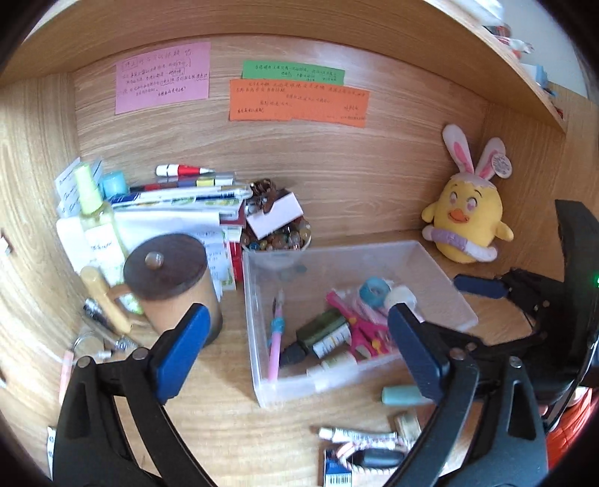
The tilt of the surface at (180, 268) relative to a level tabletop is 3°.
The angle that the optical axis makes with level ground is 37°.
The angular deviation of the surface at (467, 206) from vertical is 21°.
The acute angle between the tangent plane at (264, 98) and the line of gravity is 0°.
